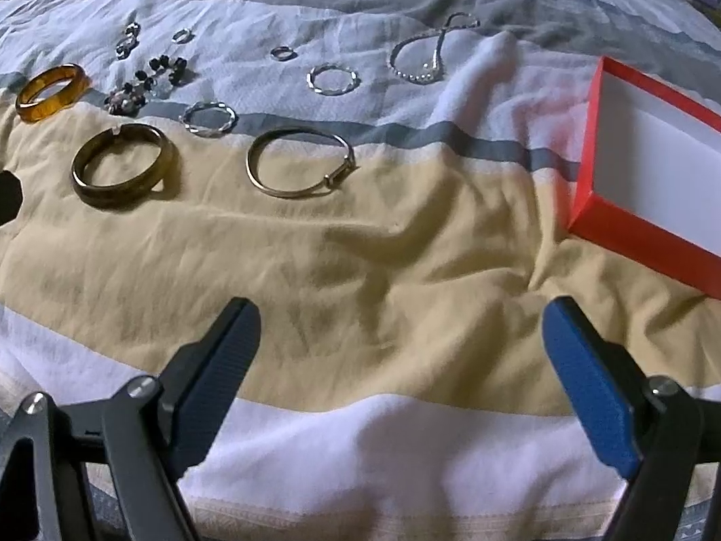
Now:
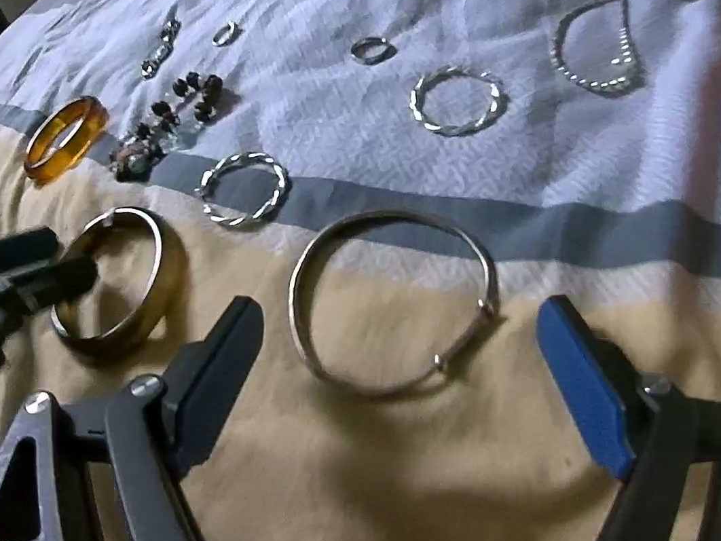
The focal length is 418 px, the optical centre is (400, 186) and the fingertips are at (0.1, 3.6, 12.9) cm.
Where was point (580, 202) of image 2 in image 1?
[396, 123]
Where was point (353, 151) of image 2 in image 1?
[275, 101]
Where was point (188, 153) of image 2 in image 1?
[165, 101]
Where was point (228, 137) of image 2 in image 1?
[194, 93]
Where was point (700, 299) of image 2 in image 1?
[463, 165]
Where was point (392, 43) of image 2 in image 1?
[295, 51]
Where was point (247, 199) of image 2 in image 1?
[213, 123]
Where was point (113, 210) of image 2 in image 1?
[120, 125]
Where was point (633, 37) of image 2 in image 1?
[441, 55]
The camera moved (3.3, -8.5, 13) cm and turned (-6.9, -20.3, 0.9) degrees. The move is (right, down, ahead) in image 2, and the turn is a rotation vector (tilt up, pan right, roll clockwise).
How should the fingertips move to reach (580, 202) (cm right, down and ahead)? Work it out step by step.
In image 1: (396, 123)
Lens distortion: small
With the camera's turn undone = (396, 123) rotated by (6.9, 20.3, -0.9) degrees = (551, 63)
Disparity in y = 63 - 202 = -139 px
Pixels from centre = 63 - 186 = -123 px
Depth = (focal length × move down - pixels from centre × move ahead) / disparity = (418 × (-8.5) - (-123) × 13) / (-139) = (-3553 - (-1599)) / (-139) = -1954 / (-139) = 14.1 cm
Right of the camera ≈ 6.5 cm
Down from the camera ≈ 0.6 cm
Offset = (right, down, depth) - fingertips = (6.5, 0.6, 14.1) - (0.1, 3.6, 12.9) = (6.4, -3.0, 1.2) cm
Would closing now pinch that exact spot? no
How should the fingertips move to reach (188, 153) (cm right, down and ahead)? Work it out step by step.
In image 1: (165, 101)
Lens distortion: too large to triangulate
Depth ≈ 19.1 cm
Right of the camera ≈ -10.7 cm
Down from the camera ≈ -1.7 cm
Offset = (right, down, depth) - fingertips = (-10.7, -1.7, 19.1) - (0.1, 3.6, 12.9) = (-10.8, -5.3, 6.2) cm
Would closing now pinch that exact spot? no
